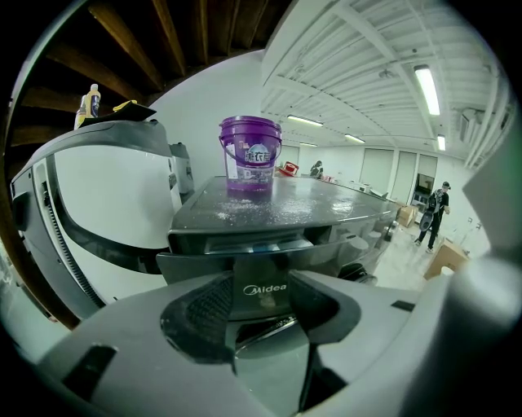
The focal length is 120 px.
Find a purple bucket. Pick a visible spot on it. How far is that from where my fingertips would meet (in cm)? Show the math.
Where the fingertips would meet: pixel (268, 266), depth: about 11.0 cm
Purple bucket: pixel (250, 141), depth: about 26.3 cm
Forward = object depth - fingertip depth = 26.3 - 11.0 = 15.3 cm
Right of the fingertips: about -3.0 cm
Down from the fingertips: about -21.5 cm
Distance = sqrt(forward^2 + right^2 + down^2) = sqrt(15.3^2 + (-3.0)^2 + (-21.5)^2) = 26.6 cm
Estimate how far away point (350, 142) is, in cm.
439.4
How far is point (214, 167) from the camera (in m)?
1.435
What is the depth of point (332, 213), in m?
0.189
